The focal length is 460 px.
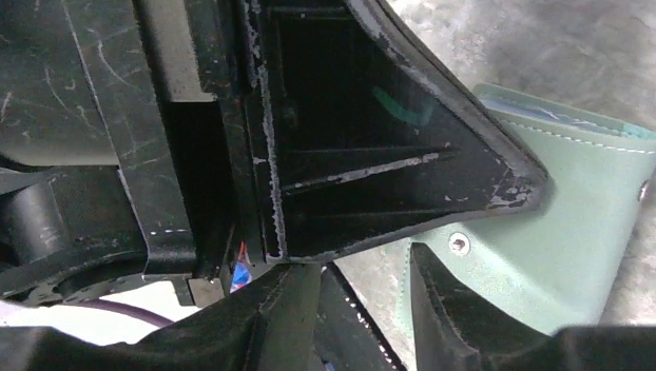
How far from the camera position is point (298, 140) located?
0.117 meters

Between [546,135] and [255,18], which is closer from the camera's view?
[255,18]

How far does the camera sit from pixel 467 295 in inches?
3.69

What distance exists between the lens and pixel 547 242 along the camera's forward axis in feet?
0.471

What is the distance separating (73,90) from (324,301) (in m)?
0.239

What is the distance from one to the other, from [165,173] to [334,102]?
43mm

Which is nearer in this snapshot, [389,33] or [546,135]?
[389,33]

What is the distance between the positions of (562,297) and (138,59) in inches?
5.60

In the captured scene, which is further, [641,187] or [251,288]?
[641,187]

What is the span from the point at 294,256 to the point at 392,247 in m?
0.129

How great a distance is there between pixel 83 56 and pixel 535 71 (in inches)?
5.54

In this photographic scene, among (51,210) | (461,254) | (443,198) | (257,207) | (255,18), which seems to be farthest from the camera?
(51,210)

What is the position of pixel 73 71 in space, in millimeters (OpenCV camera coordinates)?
(-46, -21, 88)

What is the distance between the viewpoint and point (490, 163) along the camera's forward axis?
0.123m

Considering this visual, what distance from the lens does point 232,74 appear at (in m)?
0.083

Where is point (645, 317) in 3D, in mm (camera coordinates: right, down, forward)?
(110, 46, 145)

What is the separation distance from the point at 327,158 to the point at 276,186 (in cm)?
1.8

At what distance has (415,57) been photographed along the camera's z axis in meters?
0.100

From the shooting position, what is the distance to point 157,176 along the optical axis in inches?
3.55

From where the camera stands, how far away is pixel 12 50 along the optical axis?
0.285 ft

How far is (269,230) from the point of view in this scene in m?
0.112

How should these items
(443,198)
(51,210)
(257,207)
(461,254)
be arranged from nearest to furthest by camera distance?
(257,207), (443,198), (461,254), (51,210)

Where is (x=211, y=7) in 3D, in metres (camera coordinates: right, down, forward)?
(-0.018, -0.028, 0.074)
